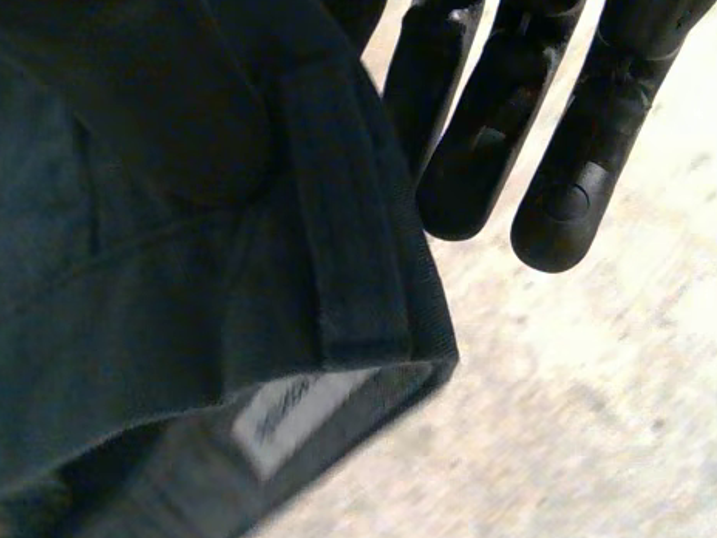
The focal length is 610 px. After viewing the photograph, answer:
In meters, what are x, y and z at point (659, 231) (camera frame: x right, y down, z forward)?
(0.322, -0.041, 0.646)

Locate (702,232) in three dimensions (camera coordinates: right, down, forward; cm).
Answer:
(36.3, -3.8, 63.6)

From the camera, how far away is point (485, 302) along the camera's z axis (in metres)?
0.677

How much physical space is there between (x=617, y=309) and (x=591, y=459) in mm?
158

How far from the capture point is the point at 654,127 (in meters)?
0.661

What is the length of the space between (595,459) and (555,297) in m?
0.171

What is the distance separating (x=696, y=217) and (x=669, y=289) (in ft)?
0.273

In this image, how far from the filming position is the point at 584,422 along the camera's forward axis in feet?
2.076

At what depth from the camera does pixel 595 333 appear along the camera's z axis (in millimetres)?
646

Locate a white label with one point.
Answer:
[289,421]

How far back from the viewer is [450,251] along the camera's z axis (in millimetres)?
691

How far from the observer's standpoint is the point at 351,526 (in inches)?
26.13

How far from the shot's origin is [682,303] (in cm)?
63.0

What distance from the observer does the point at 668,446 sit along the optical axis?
0.610 m

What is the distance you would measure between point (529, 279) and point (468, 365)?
116mm
